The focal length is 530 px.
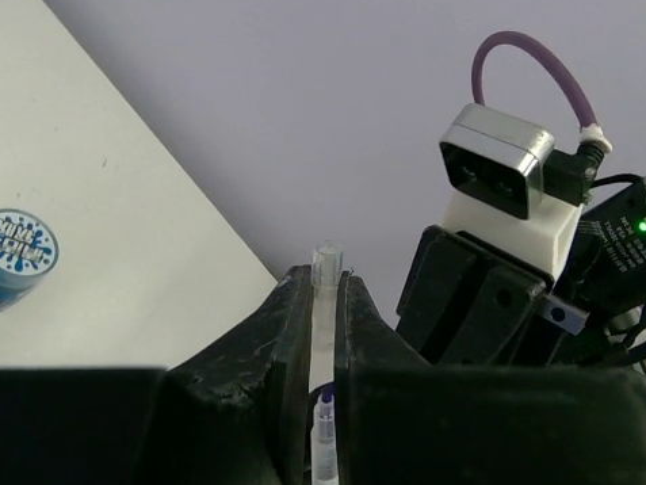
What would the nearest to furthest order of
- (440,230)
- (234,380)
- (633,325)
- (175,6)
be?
(234,380), (440,230), (633,325), (175,6)

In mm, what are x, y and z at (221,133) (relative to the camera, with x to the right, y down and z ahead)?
(-148, -160, 783)

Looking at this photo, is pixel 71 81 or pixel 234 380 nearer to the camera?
pixel 234 380

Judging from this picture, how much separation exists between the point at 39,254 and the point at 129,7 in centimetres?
44.3

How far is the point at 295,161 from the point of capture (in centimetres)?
77.9

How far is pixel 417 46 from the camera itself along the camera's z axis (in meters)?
0.671

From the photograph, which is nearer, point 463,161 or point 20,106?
point 463,161

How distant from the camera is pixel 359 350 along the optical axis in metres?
0.088

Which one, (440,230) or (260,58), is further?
(260,58)

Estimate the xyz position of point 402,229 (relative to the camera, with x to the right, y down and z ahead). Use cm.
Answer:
(12.0, -1.9, 78.9)

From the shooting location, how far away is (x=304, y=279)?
0.442 ft

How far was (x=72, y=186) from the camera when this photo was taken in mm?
600

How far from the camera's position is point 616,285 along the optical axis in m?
0.265

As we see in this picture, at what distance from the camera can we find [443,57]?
26.32 inches

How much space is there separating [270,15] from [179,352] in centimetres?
44.2

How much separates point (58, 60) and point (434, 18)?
479 mm

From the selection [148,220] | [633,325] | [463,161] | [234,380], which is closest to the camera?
[234,380]

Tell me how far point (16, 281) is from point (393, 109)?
490mm

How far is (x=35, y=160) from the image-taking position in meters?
0.578

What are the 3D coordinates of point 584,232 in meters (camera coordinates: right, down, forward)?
(0.137, -0.005, 0.272)

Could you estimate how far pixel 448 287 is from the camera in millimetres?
232

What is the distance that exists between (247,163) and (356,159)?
165 millimetres

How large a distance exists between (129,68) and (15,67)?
0.581 feet
